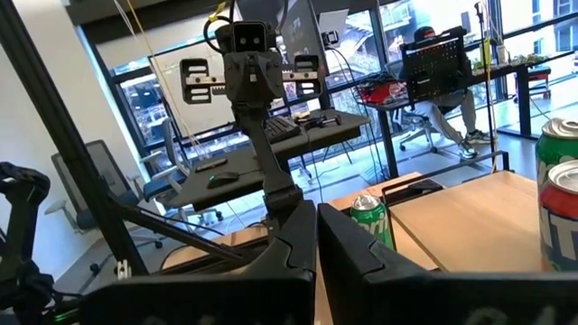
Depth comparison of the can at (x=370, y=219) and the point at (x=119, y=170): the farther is the point at (x=119, y=170).
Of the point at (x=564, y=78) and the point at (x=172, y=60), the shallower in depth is the point at (x=172, y=60).
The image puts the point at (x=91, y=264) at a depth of 279 centimetres.
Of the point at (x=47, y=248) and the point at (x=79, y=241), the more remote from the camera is the point at (x=79, y=241).
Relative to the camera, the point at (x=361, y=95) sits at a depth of 283 centimetres.
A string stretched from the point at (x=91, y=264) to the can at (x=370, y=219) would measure 322 centimetres.
